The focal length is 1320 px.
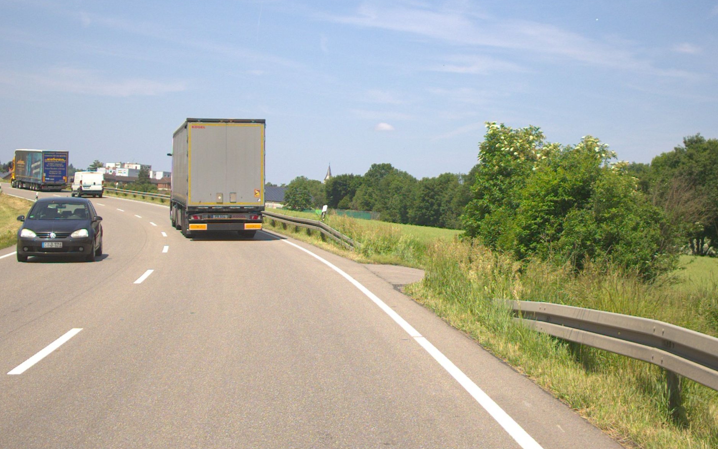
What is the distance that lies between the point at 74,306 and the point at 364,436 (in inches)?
411

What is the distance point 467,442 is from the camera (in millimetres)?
8257

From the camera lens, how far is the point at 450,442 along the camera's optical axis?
821cm

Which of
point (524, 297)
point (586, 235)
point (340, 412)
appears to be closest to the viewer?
point (340, 412)

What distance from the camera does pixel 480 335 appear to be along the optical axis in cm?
1466

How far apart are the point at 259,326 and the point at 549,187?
16.7 m

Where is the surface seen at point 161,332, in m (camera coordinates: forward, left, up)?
(14.90, 2.23, -1.22)

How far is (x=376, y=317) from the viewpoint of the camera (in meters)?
16.8

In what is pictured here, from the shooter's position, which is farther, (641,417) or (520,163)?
(520,163)

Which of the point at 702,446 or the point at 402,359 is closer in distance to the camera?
the point at 702,446

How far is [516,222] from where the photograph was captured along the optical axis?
33527 mm

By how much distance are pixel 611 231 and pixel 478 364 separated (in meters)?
17.9

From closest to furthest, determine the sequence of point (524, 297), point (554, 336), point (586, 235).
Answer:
point (554, 336)
point (524, 297)
point (586, 235)

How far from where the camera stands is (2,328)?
1530cm

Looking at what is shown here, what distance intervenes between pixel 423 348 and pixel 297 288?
852cm

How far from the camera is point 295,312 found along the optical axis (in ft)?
56.8

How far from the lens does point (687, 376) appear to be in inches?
337

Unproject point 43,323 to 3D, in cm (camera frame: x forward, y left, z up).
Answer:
(1586, 381, -119)

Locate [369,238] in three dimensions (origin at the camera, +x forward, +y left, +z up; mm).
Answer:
(33589, -270, -353)

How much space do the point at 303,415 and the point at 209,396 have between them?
3.68 feet

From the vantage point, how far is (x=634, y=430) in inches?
336

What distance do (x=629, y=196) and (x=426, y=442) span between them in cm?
2212
